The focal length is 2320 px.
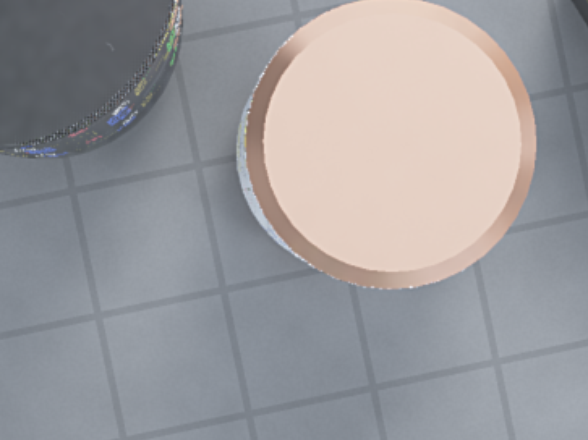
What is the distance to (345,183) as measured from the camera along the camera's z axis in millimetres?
518

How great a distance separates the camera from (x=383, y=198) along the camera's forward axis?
0.519 meters

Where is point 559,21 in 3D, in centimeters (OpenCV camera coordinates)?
(7.4, -5.5, 64.3)

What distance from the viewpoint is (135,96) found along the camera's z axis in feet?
1.694

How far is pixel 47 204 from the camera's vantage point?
63.7 centimetres

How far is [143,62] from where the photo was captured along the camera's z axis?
1.501 feet

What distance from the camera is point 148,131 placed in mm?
638

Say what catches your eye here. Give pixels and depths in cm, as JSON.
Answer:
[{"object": "can", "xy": [387, 143], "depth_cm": 51.9}]

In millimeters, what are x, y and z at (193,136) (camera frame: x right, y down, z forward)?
(-28, -23, 639)

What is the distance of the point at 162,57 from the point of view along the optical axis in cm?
52.3

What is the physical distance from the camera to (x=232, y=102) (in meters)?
0.639
